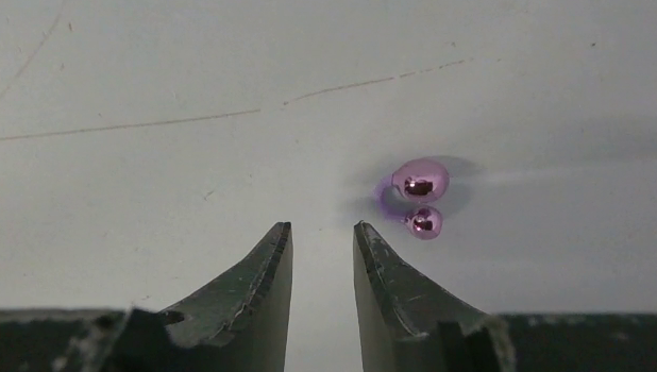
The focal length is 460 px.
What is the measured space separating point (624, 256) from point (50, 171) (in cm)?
22.4

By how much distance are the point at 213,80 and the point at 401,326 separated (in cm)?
11.2

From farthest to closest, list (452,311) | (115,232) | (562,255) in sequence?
(562,255)
(115,232)
(452,311)

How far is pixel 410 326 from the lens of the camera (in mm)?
67

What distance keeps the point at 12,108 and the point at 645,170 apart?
23.0 cm

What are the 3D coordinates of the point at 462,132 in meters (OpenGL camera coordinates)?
(0.049, 0.019, -0.165)

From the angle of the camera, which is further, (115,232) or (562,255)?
(562,255)

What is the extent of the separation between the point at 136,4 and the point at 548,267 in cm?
18.1

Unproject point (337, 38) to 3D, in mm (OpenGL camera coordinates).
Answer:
(3, 49, -150)

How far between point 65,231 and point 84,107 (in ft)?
0.154

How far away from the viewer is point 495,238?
0.181 meters

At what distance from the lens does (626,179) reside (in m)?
0.178

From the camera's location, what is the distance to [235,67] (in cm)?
15.1

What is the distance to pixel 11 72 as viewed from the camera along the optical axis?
0.145 meters

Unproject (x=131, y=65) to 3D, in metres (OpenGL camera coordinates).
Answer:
(-0.064, 0.039, -0.147)

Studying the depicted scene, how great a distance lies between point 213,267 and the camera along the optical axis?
0.572 feet

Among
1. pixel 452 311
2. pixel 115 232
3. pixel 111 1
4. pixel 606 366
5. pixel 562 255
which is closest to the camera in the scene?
pixel 606 366

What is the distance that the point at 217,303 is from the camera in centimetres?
8.2

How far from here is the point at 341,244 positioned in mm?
176

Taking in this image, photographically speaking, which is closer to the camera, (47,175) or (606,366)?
(606,366)

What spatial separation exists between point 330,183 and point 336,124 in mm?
22

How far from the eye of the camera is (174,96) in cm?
15.2

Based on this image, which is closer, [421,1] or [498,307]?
[421,1]
